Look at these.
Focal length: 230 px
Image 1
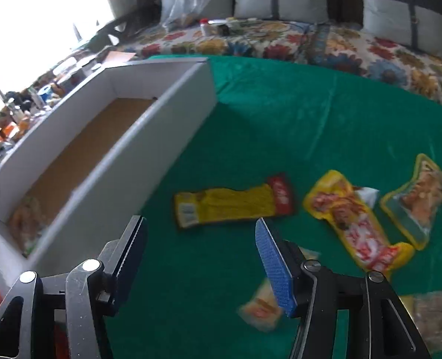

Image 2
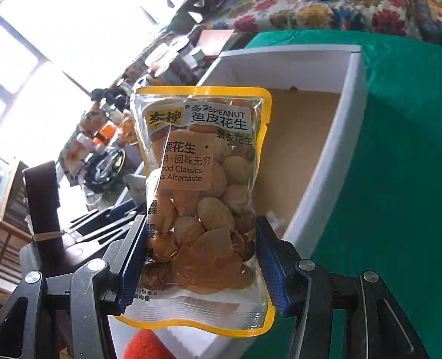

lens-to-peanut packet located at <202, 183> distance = 0.108 m
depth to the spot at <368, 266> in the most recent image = 0.224 m
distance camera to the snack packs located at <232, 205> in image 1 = 0.289 m
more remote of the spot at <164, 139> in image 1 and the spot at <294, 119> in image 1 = The spot at <294, 119> in image 1
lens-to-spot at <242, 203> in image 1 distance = 0.288 m
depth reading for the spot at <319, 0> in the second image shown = 0.665 m
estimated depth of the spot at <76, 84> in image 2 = 2.289 m
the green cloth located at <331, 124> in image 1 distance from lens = 0.366 m
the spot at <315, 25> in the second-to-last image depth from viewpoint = 0.867 m
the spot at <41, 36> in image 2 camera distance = 1.641 m
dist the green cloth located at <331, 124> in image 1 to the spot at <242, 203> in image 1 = 0.225 m
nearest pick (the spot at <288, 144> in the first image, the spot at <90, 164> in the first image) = The spot at <288, 144> in the first image
